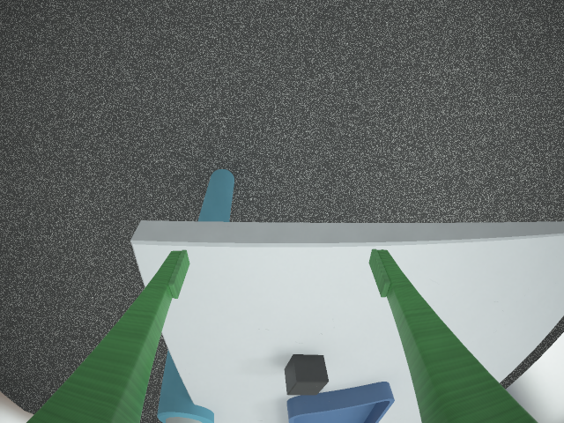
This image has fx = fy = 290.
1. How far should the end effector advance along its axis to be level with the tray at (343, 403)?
0.048 m
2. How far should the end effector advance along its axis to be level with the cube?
0.036 m
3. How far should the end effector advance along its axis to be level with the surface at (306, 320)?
0.061 m
